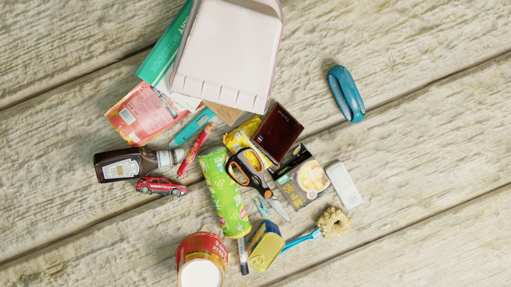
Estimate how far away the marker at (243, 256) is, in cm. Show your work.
Edges: (240, 237), (245, 275)
Physical size across the view: about 9.7 cm
Apparent size = sqrt((245 - 240)^2 + (275 - 237)^2) = 38 px
Focal length: about 370 px
Distance = focal length * physical size / apparent size = 370 * 9.7 / 38 = 94.4 cm
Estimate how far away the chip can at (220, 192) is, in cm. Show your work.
Edges: (210, 147), (240, 237)
Physical size across the view: about 22.6 cm
Apparent size = sqrt((240 - 210)^2 + (237 - 147)^2) = 95 px
Distance = focal length * physical size / apparent size = 370 * 22.6 / 95 = 88.0 cm
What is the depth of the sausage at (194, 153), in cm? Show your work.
Edges: (211, 122), (177, 177)
Physical size across the view: about 15.1 cm
Apparent size = sqrt((211 - 177)^2 + (177 - 122)^2) = 65 px
Distance = focal length * physical size / apparent size = 370 * 15.1 / 65 = 86.0 cm
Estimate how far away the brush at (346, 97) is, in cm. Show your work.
Edges: (334, 66), (359, 121)
Physical size across the view: about 14.1 cm
Apparent size = sqrt((359 - 334)^2 + (121 - 66)^2) = 60 px
Distance = focal length * physical size / apparent size = 370 * 14.1 / 60 = 87.0 cm
